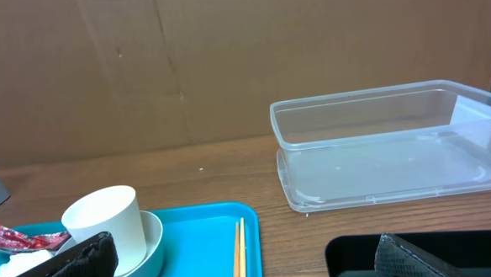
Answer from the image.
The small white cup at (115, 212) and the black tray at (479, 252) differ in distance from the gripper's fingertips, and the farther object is the black tray.
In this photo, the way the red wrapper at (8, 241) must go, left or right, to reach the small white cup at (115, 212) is right.
